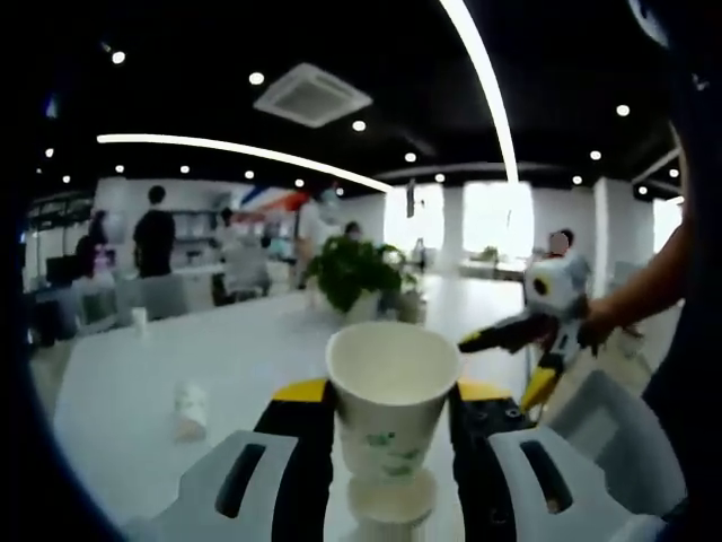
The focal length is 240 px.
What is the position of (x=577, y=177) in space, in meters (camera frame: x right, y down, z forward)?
(4.165, -2.145, 3.647)

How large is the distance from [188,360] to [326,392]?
62.2cm

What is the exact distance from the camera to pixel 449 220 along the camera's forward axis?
5518mm

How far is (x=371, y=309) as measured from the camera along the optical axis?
0.844 meters

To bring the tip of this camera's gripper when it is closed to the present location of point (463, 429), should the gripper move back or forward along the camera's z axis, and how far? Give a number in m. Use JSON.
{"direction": "back", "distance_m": 0.053}

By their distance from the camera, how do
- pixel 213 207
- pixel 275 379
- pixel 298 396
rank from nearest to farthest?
pixel 298 396 < pixel 275 379 < pixel 213 207

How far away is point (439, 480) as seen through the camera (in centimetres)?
21.8

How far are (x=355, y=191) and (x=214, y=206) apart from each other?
3923 mm

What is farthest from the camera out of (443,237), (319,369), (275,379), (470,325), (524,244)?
(443,237)

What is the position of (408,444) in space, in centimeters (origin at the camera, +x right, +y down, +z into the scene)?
(1.1, 7.8, 9.2)

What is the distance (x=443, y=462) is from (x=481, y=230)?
5.519 m

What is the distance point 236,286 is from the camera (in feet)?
7.332

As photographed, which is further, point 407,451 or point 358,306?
point 358,306

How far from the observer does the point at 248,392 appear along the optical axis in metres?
0.383

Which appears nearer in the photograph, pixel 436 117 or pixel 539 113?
pixel 539 113

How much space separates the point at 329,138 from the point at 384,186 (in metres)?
2.664

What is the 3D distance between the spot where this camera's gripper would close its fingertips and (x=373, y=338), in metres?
0.018

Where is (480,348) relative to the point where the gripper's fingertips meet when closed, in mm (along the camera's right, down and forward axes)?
(135, 49, 183)

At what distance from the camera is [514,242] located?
4.839 meters

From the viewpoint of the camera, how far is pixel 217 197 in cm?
405.2

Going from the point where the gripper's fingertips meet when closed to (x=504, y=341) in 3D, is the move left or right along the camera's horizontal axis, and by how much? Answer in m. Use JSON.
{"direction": "right", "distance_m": 0.167}

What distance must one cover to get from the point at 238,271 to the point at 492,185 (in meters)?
5.301

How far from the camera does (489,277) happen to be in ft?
10.102

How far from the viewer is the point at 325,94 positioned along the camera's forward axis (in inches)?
68.74

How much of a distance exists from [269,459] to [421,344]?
0.312 feet

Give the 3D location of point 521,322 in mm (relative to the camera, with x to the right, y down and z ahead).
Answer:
(187, 62, 287)

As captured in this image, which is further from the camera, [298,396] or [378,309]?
[378,309]
